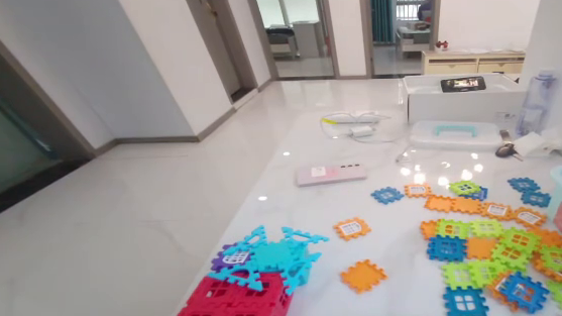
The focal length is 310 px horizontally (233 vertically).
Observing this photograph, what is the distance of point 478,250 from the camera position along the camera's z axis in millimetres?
388

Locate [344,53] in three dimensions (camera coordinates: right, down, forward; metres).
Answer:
(0.781, -1.684, 3.875)

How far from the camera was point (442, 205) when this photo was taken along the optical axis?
513 millimetres

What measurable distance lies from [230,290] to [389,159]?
18.59 inches

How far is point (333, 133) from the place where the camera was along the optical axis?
2.918 feet

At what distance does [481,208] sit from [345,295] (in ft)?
0.994

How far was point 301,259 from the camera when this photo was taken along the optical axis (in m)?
0.417

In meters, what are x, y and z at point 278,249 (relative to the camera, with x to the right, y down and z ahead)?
(0.000, 0.163, 0.445)

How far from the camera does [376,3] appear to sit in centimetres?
629.8

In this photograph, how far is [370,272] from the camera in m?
0.422

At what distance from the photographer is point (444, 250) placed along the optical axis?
40.6 cm

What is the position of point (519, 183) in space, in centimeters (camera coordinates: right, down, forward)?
(47.1, 6.7, 51.3)

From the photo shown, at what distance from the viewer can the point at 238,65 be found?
4122mm

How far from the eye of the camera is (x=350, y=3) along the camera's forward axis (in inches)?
138.36
